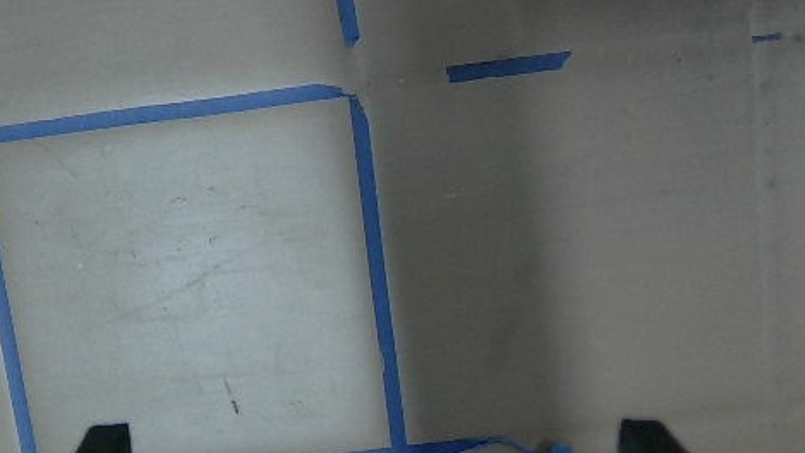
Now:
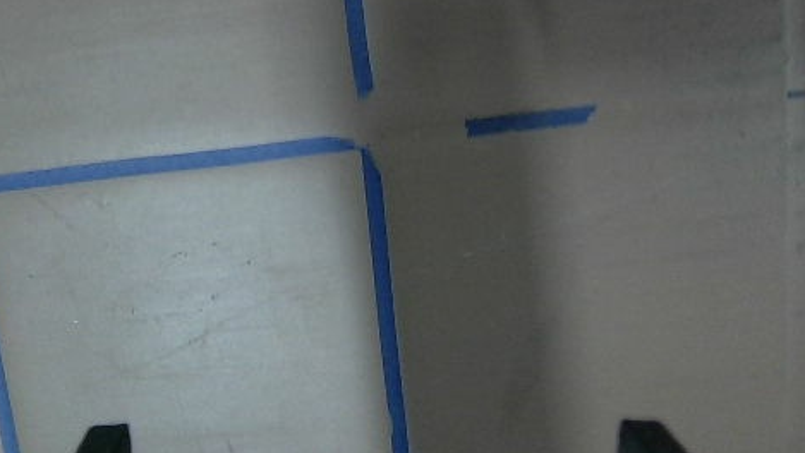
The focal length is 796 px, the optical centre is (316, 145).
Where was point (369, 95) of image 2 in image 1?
[356, 45]
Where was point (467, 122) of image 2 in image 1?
[449, 69]
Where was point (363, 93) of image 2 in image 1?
[349, 43]
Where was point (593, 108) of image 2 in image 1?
[567, 54]
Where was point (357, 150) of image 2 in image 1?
[345, 96]
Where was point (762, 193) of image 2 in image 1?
[731, 133]
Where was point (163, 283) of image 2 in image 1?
[163, 228]
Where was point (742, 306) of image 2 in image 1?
[715, 244]
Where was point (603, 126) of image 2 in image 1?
[577, 71]
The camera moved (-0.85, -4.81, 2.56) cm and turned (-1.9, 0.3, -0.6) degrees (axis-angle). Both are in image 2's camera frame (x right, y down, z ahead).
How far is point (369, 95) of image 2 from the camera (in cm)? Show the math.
Same point in image 1: (356, 45)
Lens distortion: small
Without the rotation = (356, 45) rotated by (1.9, -0.3, 0.6) degrees = (353, 18)
Parallax in y = 18 - 95 = -77 px
Pixels from centre = 18 - 145 = -127 px
Depth = (focal length * move down - pixels from centre * move ahead) / parallax = (796 * (-4.81) - (-127) * 2.56) / (-77) = (-3828.76 - (-325.12)) / (-77) = -3503.64 / (-77) = 45.5 cm
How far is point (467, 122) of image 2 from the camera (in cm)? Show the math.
Same point in image 1: (449, 69)
Lens distortion: small
Without the rotation = (449, 69) rotated by (1.9, -0.3, 0.6) degrees = (446, 44)
Parallax in y = 44 - 122 = -78 px
Pixels from centre = 44 - 145 = -101 px
Depth = (focal length * move down - pixels from centre * move ahead) / parallax = (796 * (-4.81) - (-101) * 2.56) / (-78) = (-3828.76 - (-258.56)) / (-78) = -3570.2 / (-78) = 45.8 cm
